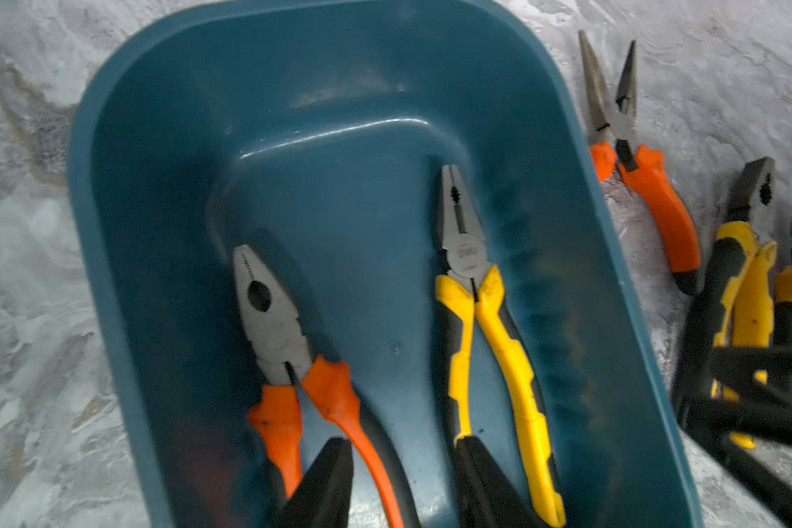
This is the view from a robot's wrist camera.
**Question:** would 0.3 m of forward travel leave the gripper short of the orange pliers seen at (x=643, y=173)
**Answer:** no

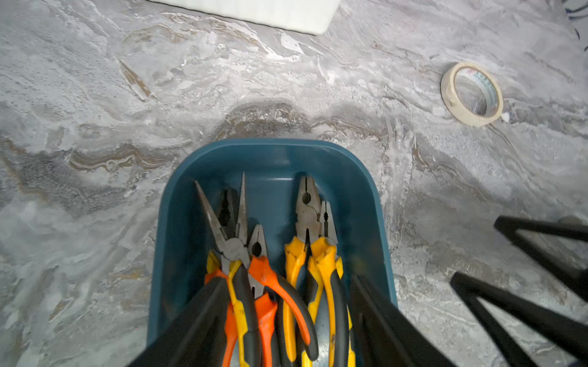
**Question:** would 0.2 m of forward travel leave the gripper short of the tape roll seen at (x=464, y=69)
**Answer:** yes

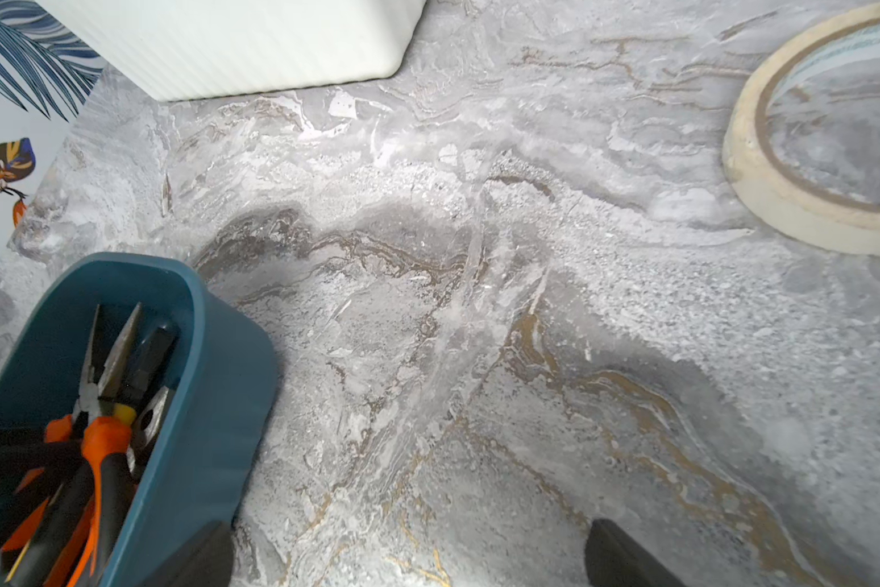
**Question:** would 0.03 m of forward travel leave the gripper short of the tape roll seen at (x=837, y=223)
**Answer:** yes

